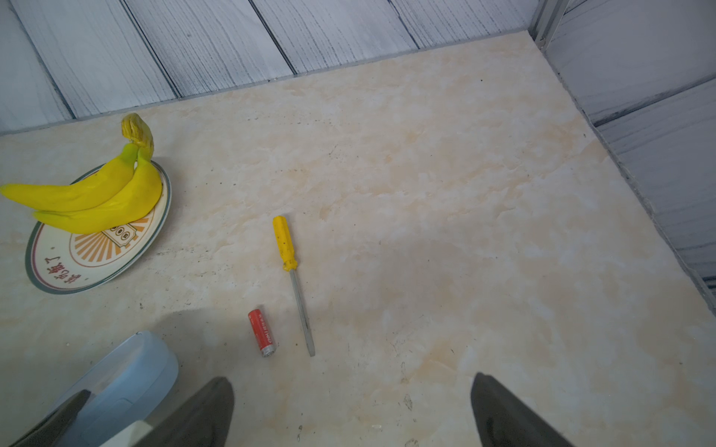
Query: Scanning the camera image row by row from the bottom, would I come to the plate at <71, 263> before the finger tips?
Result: no
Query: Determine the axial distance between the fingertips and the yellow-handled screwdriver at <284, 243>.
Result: 198 mm
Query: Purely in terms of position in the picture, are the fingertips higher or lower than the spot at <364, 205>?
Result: lower
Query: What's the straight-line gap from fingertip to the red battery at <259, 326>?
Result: 198 mm
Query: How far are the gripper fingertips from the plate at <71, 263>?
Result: 439 mm
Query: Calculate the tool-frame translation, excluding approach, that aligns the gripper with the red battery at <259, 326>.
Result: left 100 mm, down 108 mm
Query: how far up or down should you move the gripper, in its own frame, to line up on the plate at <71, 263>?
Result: down 86 mm
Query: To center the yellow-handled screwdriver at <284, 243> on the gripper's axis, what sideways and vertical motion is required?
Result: left 83 mm, down 50 mm
